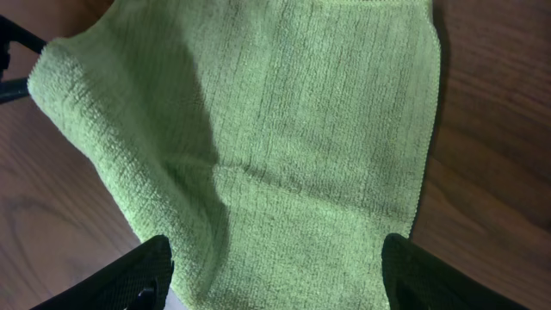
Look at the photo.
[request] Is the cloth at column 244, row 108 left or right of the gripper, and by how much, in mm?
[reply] Around 24 millimetres to the left.
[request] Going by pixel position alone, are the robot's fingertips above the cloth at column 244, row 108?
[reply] No.
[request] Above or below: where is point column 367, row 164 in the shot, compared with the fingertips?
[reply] Point column 367, row 164 appears above the fingertips in the shot.
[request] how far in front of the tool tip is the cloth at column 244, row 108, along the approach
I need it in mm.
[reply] It's 149 millimetres.
